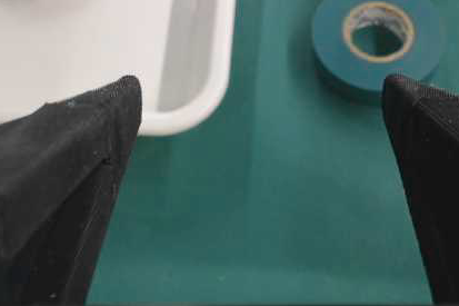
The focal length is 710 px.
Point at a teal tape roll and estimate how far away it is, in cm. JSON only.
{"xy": [388, 6], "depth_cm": 38.3}
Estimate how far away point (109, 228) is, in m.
0.35
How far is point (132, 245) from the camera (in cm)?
34.5
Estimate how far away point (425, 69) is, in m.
0.36
